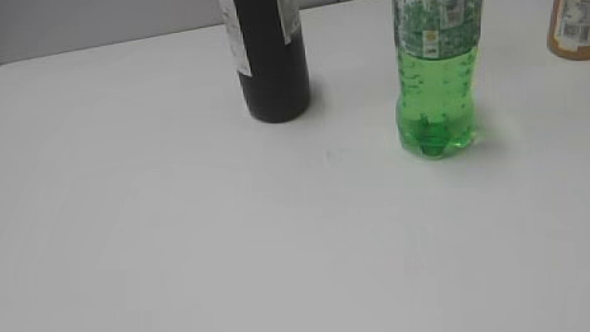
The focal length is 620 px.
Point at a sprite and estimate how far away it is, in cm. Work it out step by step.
Position in the image: (436, 47)
Edges: (396, 51), (477, 51)
Size in the image = 477 - 396 = 81 px
Real size: about 5.5 cm
Distance from the camera = focal length * real size / size in the image = 620 * 5.5 / 81 = 42.1 cm
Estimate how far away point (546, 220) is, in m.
0.44
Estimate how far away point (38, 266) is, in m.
0.46
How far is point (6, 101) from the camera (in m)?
0.60
